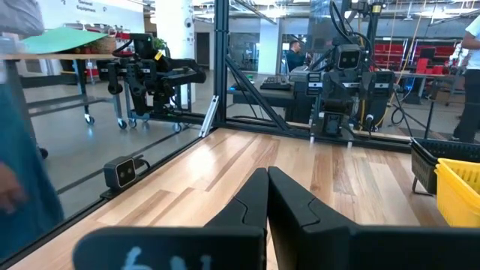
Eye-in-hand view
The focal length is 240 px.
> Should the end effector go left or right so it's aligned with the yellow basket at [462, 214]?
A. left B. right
B
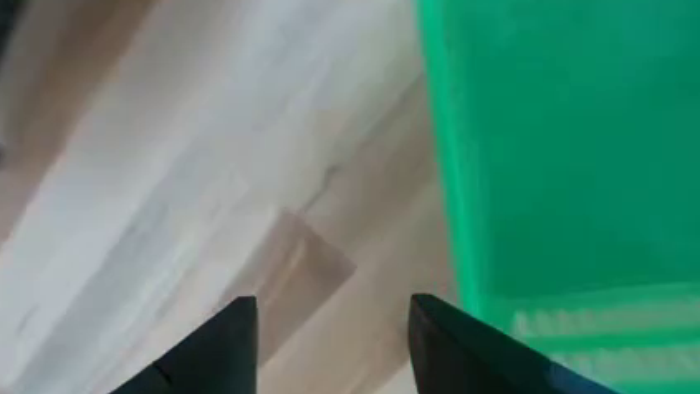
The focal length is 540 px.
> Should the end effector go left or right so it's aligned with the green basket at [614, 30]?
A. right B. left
A
